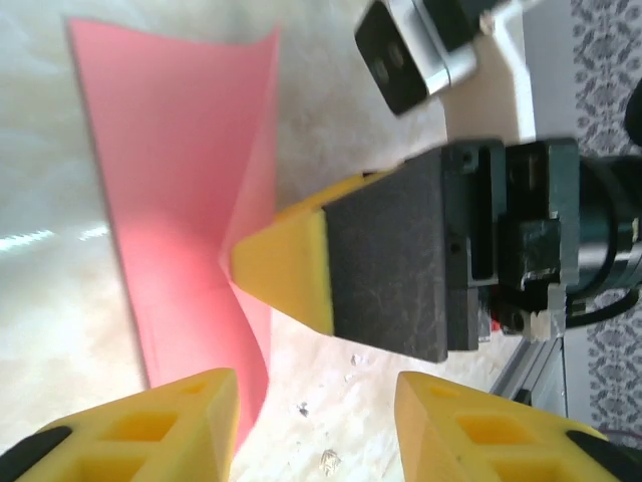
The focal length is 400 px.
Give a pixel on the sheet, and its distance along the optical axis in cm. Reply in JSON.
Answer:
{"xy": [171, 172], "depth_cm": 15.0}

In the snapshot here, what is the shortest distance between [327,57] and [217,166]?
3.90 inches

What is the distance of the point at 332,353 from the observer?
22.1 centimetres

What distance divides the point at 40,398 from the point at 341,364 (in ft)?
0.484

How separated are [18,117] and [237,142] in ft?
0.259

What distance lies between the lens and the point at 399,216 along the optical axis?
0.335ft

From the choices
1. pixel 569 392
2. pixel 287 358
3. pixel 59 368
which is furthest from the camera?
pixel 569 392

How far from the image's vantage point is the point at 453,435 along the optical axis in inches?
2.46

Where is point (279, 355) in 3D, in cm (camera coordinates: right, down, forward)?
(-1.7, 5.4, 19.2)

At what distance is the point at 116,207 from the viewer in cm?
13.6

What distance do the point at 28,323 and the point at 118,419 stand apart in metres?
0.072

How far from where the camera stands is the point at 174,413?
70 mm

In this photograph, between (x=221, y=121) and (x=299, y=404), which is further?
(x=299, y=404)

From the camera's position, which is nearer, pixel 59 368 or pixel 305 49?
pixel 59 368

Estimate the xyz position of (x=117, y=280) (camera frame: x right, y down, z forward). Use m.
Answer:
(-0.068, 0.013, 0.136)

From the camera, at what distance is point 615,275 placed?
0.134 meters

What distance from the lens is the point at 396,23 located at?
0.428 ft

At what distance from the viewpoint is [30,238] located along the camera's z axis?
0.386 ft
